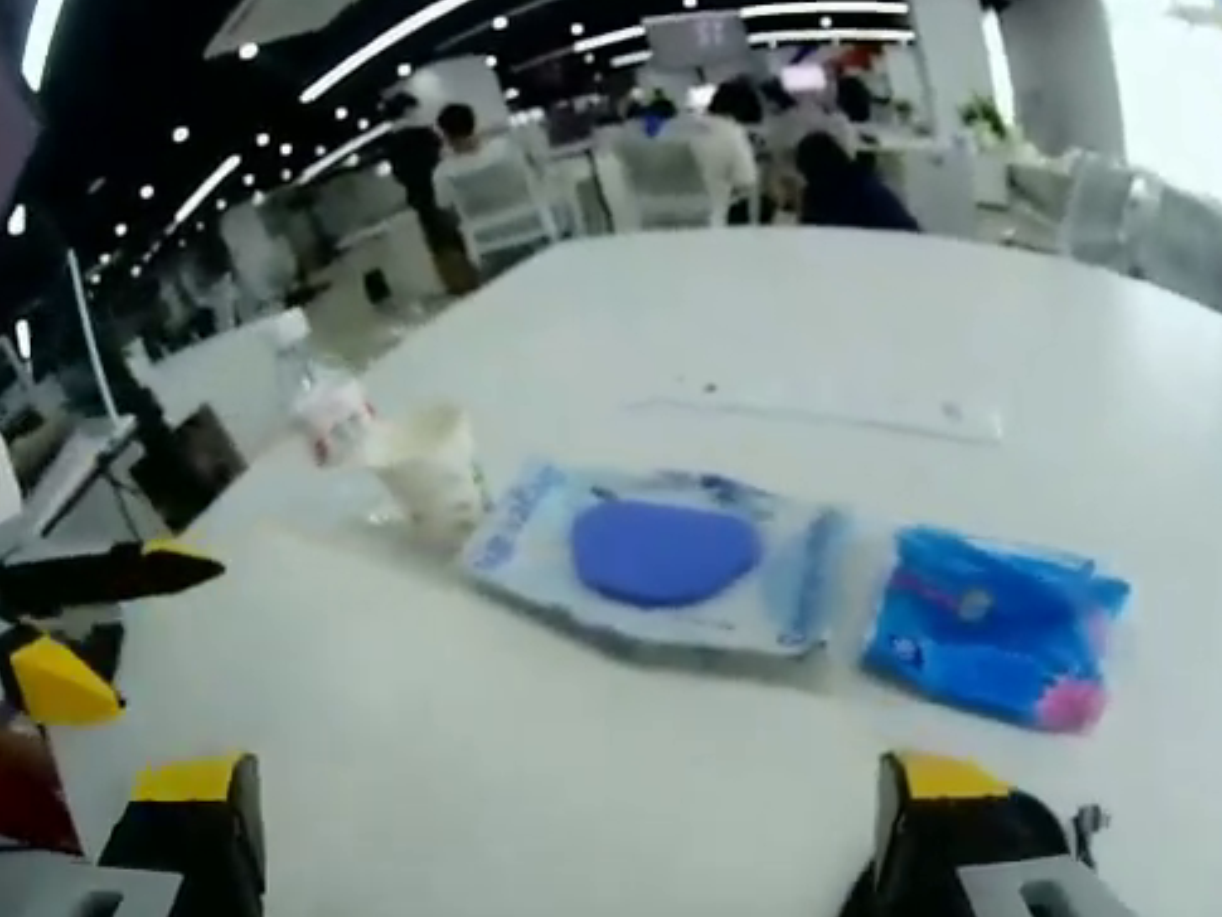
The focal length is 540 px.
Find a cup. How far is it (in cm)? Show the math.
Position in the image: (434, 432)
Edges: (410, 418), (445, 546)
Size in pixels = √((445 - 410)² + (546 - 418)²) = 133 px
Real size ≈ 9.0 cm
Depth = focal length · real size / size in pixels = 540 · 9.0 / 133 = 36.5 cm
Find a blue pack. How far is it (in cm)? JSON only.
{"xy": [993, 628], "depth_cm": 18.3}
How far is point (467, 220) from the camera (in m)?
2.395
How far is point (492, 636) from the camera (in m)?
0.291
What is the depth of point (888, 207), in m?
1.569
